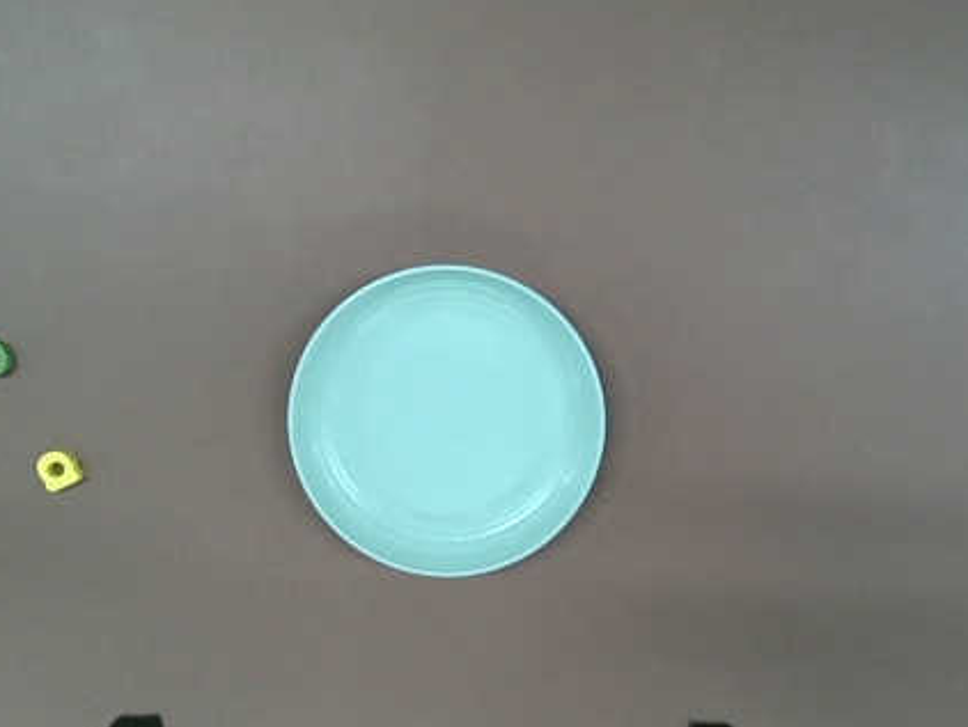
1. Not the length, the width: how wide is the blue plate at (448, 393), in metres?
0.199 metres
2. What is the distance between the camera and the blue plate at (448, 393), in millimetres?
576 millimetres
